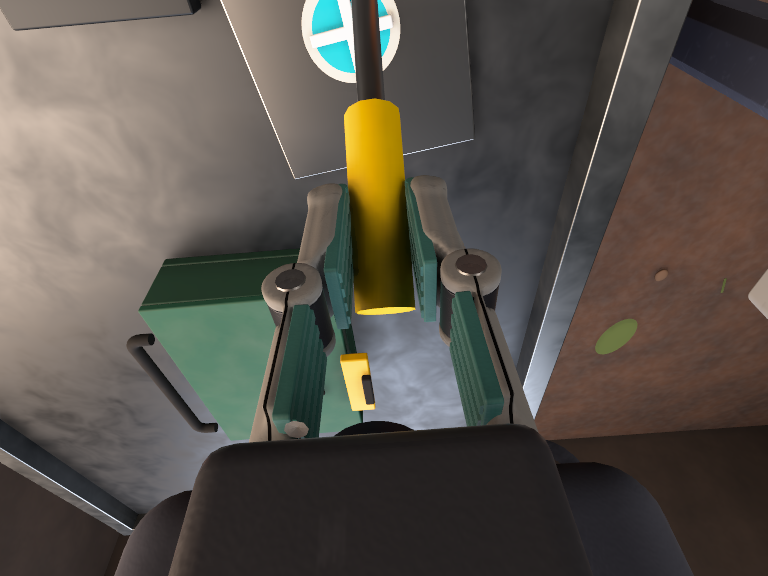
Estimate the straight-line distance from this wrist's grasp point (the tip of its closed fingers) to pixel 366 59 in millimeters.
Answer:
65

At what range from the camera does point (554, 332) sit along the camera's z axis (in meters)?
0.49

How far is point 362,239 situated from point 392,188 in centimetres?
1.9

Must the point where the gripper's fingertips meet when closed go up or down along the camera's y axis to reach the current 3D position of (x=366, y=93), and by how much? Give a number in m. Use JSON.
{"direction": "up", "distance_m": 0.051}

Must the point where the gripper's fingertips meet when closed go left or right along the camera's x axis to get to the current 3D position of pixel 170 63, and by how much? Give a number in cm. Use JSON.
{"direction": "left", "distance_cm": 15.6}

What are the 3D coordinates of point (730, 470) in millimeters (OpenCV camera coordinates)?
(2068, 1089, 2470)

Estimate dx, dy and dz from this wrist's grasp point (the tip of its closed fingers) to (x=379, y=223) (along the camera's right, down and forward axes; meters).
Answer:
(0.000, -0.003, -0.005)

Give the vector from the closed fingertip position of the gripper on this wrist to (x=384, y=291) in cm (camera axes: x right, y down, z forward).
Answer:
(0.1, 1.8, -0.8)

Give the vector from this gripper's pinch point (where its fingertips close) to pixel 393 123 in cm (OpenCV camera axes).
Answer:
(0.4, -3.8, 0.4)

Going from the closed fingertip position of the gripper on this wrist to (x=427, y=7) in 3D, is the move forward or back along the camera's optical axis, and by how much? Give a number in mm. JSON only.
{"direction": "forward", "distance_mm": 144}

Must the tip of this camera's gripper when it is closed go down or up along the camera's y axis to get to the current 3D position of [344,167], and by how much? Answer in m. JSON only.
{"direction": "up", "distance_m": 0.087}

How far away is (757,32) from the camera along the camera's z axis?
1.625 ft

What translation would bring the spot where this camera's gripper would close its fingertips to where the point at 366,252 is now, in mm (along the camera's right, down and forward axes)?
(-4, 6, -5)

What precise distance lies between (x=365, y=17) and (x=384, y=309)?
106 millimetres

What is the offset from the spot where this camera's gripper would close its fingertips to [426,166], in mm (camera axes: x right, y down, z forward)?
(39, -91, 234)

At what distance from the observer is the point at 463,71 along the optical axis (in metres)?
0.31

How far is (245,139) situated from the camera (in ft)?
1.14

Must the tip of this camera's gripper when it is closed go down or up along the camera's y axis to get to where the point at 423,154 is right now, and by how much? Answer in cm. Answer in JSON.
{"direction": "up", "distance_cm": 10.0}

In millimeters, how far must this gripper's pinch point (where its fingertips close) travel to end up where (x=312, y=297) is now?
43

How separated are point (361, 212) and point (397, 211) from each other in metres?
0.01
